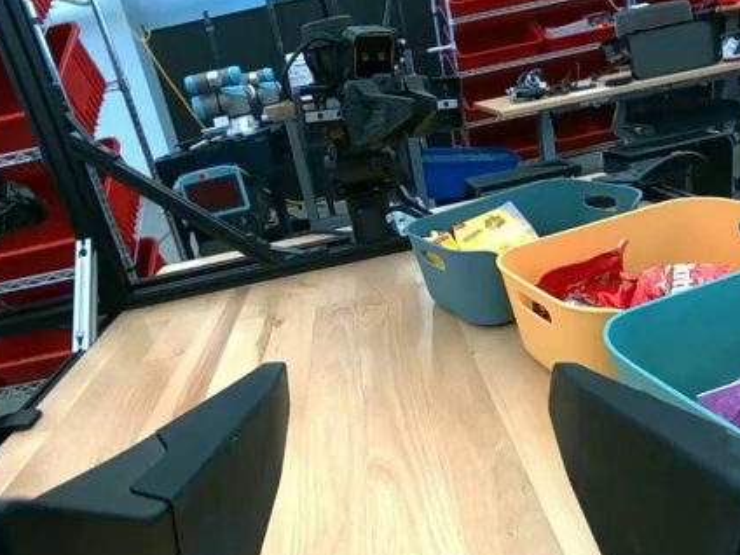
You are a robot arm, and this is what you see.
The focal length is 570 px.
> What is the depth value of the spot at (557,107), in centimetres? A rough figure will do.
249 cm
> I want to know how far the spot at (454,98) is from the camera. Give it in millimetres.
612 mm
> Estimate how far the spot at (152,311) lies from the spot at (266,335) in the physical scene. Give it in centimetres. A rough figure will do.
23 cm
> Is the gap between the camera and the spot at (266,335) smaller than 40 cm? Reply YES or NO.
NO
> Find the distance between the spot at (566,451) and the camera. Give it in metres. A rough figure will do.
0.10 m
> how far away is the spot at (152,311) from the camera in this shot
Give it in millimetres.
742 mm
